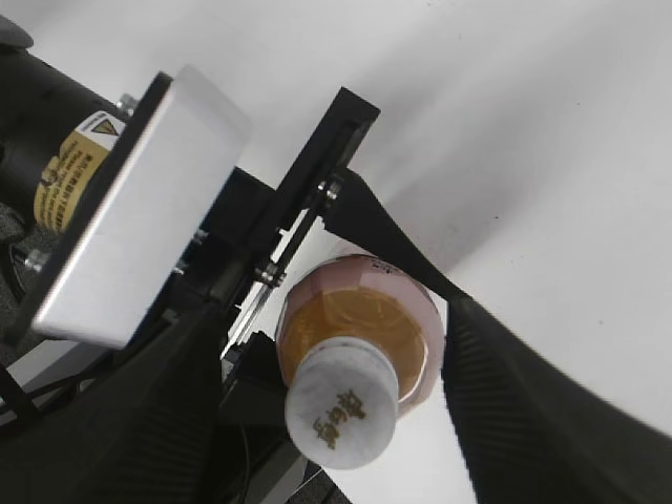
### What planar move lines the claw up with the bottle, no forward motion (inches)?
0.1 inches right, 0.6 inches down

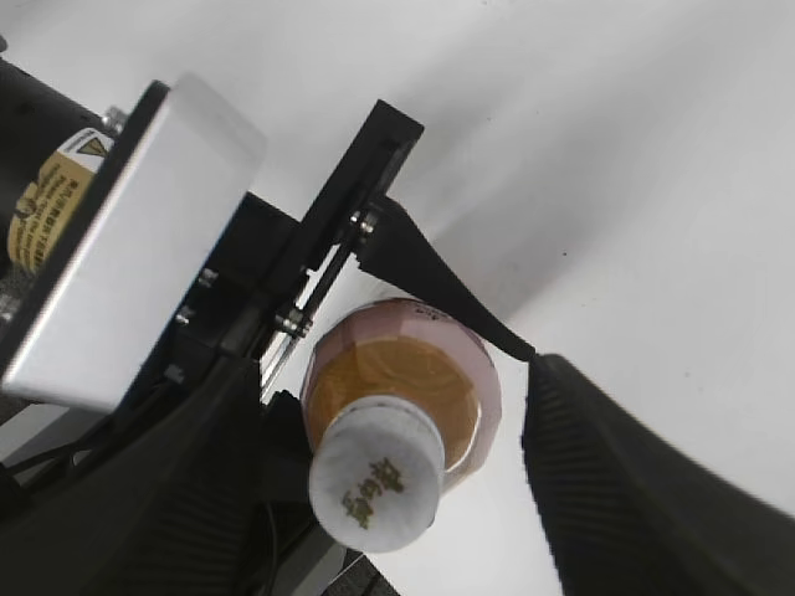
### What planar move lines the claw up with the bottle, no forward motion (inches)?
0.3 inches right, 0.6 inches down

